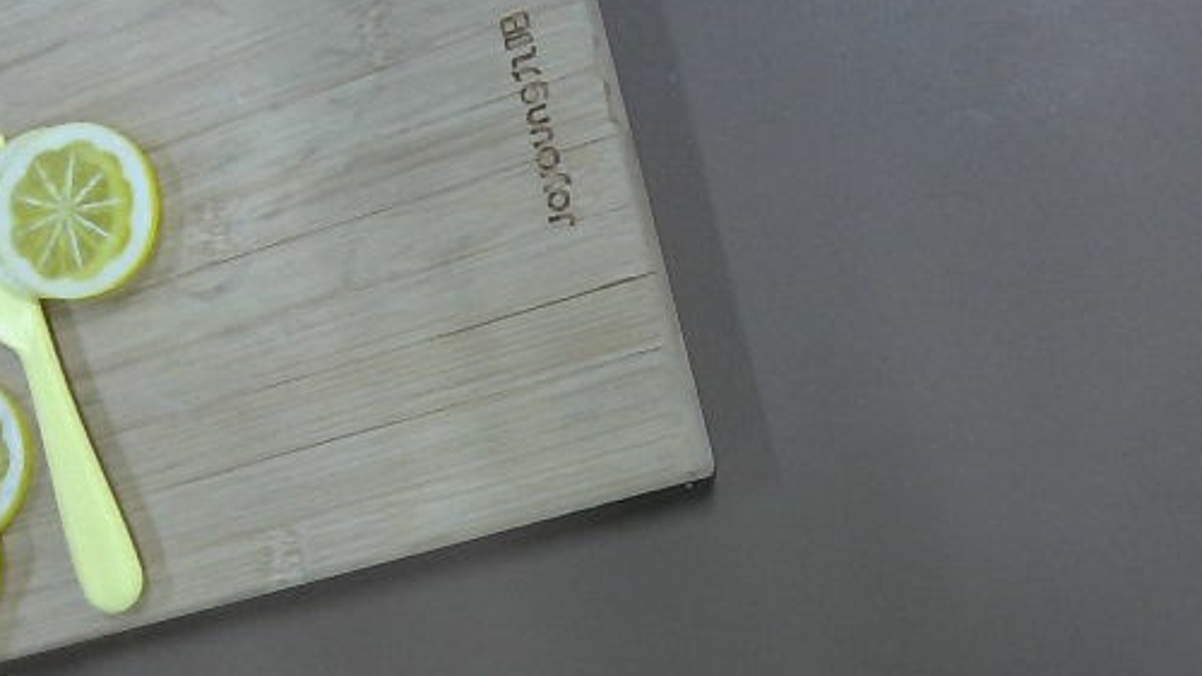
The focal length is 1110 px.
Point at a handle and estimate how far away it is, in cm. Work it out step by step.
Location: (109, 566)
Opposite edges: (26, 349), (124, 610)
Apparent size = √((124 - 26)² + (610 - 349)²) = 279 px
True size ≈ 9.6 cm
Depth = focal length × true size / apparent size = 1110 × 9.6 / 279 = 38.2 cm
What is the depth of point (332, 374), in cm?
36.3
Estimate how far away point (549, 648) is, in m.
0.364
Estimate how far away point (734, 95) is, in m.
0.356
